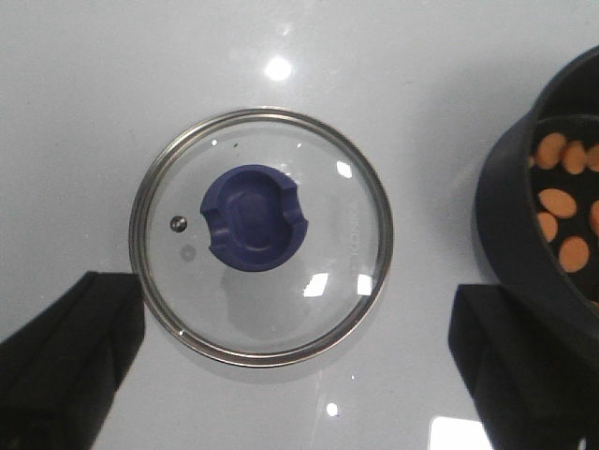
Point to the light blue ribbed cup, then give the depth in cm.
No light blue ribbed cup in this image
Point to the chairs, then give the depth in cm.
Not in the image
